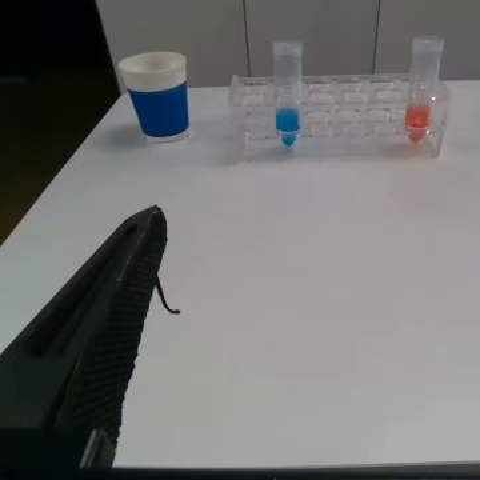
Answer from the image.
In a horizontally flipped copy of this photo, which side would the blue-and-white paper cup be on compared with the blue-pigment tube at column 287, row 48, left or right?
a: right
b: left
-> a: right
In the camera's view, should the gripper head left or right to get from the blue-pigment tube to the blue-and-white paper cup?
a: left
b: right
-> a: left
